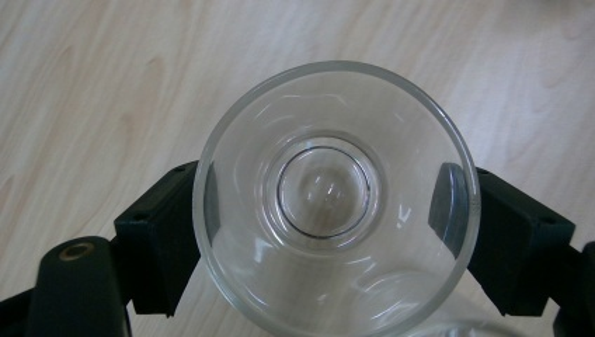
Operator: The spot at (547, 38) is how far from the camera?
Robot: 6.6 in
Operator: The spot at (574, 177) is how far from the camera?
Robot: 6.4 in
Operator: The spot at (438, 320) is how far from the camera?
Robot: 6.5 in
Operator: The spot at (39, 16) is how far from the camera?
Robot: 8.4 in
